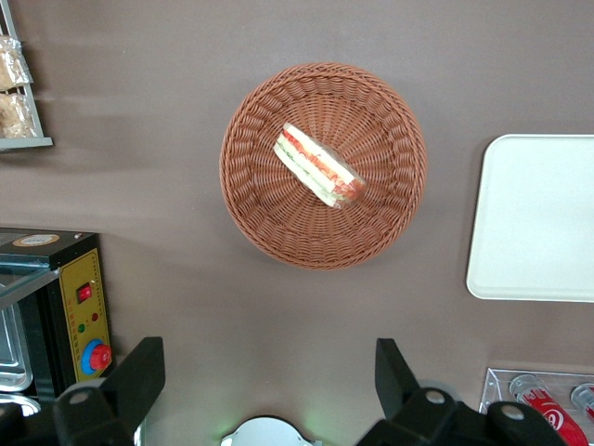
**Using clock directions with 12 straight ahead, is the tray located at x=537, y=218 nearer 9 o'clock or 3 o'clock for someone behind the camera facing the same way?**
3 o'clock

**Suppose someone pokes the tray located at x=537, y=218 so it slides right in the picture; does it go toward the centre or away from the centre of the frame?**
Away from the centre

